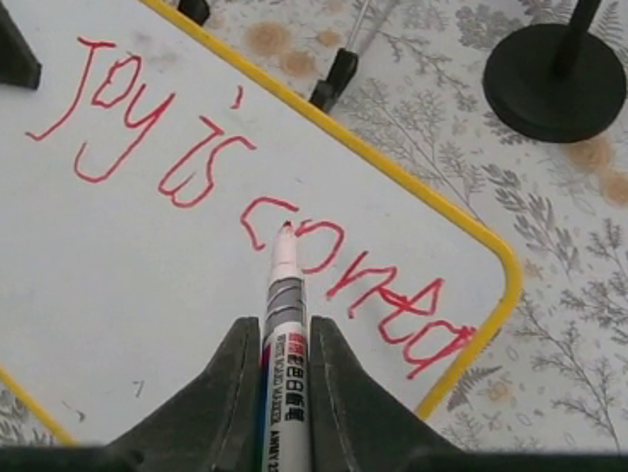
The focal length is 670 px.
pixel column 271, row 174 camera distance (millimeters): 291
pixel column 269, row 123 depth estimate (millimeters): 291
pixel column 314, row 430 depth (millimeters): 103
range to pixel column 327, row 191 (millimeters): 283
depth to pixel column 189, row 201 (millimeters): 304
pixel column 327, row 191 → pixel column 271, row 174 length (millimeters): 27
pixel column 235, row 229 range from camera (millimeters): 297
